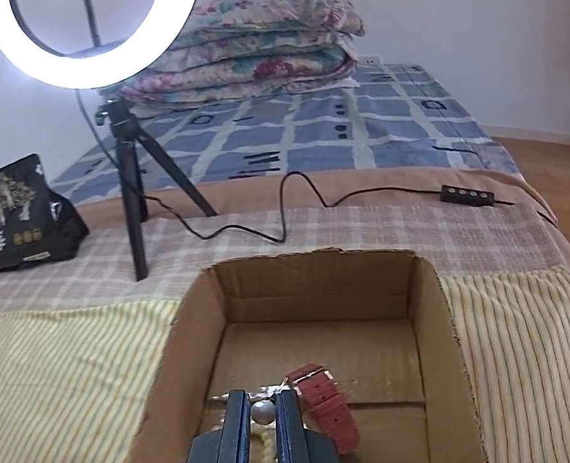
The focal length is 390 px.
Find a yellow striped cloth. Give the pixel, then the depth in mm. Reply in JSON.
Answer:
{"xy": [4, 386], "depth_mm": 286}

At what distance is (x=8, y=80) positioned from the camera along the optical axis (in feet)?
2.29

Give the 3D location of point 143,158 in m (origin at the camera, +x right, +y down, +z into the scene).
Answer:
(-0.294, -0.162, 0.779)

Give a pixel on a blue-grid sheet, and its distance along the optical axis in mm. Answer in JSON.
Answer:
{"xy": [333, 128], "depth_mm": 772}

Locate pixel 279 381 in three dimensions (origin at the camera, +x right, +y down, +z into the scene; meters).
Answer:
(-0.003, 0.104, 0.258)

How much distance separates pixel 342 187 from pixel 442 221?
0.467 ft

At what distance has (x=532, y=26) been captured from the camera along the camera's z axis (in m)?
1.19

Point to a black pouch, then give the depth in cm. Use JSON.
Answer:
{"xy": [11, 215], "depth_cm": 44.3}

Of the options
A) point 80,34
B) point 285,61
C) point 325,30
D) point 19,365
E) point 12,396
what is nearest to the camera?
point 12,396

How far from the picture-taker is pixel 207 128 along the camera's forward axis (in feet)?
2.91

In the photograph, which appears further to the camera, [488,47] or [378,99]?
[488,47]

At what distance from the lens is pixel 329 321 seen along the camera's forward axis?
300 mm

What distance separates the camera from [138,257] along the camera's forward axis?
16.19 inches

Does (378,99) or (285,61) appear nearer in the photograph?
(378,99)

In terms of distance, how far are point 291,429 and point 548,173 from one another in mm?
1491

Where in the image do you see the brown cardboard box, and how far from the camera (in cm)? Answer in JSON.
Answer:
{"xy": [181, 360], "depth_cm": 23.4}

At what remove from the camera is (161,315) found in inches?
13.17

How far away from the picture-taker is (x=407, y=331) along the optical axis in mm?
277

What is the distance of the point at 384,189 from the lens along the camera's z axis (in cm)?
48.3

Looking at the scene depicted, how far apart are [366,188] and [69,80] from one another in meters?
0.37

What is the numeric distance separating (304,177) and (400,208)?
15.3 cm
